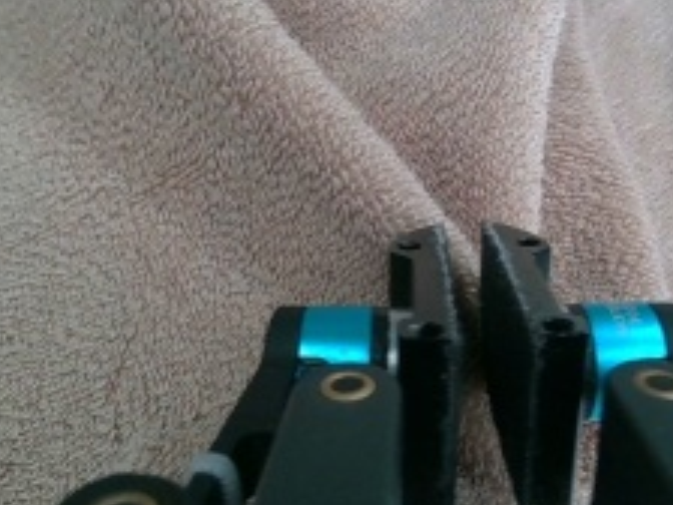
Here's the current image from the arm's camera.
need distance the point at (70,398) to the point at (614,407)
(Unit: meters)
Answer: 0.097
From this vantage point, how far off is the point at (530,1) (meters)?
Answer: 0.171
Between the point at (205,476) and the point at (310,341), which is further from where the shot was taken?
Answer: point at (310,341)
Pick the farther one: the point at (509,287) or the point at (614,407).
Answer: point at (509,287)
Tell me how far into the scene the point at (503,368) sits, measured from the camera. (Unit: meters)
Answer: 0.092
